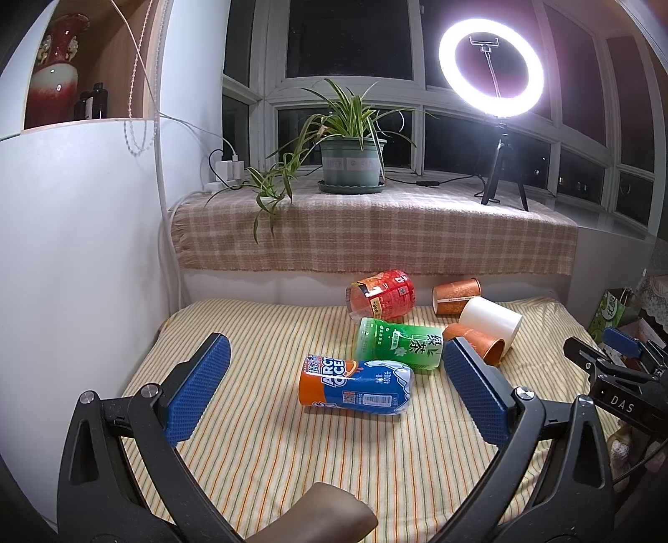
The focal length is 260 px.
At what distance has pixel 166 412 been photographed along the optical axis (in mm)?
55

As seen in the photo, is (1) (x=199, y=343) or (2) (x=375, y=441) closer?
(2) (x=375, y=441)

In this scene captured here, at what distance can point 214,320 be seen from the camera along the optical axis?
0.440 meters

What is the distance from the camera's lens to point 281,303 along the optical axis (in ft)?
1.712

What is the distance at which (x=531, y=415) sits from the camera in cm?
4.9

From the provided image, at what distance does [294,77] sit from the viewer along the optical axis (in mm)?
946

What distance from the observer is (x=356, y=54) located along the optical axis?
0.896 m

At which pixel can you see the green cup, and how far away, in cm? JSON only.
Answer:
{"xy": [399, 342], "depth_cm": 31.9}

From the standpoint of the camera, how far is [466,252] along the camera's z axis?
0.455m

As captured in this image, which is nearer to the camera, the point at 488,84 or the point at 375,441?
the point at 375,441

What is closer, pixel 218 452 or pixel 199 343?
pixel 218 452

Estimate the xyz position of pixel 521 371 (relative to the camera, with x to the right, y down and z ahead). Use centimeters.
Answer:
(29.4, 17.0, 29.9)

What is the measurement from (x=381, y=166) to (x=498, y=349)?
440mm

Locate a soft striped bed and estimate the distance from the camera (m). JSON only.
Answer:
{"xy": [259, 459], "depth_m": 0.210}

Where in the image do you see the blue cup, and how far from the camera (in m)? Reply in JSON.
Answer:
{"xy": [354, 386], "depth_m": 0.254}

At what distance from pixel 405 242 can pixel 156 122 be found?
55.0 cm

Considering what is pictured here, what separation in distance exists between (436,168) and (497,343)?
3.354 ft

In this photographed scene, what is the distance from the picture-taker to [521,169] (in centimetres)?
107.0

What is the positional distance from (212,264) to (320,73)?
1.006 meters

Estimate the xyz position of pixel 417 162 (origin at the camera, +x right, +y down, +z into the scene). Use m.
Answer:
(0.387, -0.476, 1.093)
